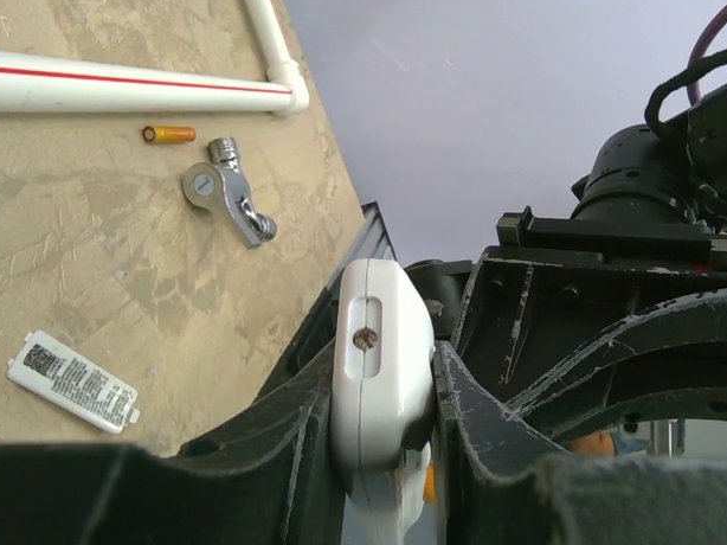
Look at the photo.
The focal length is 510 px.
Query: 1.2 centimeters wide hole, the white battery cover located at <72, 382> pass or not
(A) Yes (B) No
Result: (B) No
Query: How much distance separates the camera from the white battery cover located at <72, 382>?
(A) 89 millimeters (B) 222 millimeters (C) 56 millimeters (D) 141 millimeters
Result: (B) 222 millimeters
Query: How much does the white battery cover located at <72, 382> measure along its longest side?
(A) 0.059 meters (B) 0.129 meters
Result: (A) 0.059 meters
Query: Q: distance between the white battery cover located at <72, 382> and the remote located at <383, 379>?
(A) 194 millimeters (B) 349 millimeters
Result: (A) 194 millimeters
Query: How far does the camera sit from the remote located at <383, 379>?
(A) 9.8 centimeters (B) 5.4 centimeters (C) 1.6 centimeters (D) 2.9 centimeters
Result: (A) 9.8 centimeters
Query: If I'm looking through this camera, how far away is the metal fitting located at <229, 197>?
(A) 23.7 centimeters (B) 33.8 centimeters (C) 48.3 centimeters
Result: (B) 33.8 centimeters
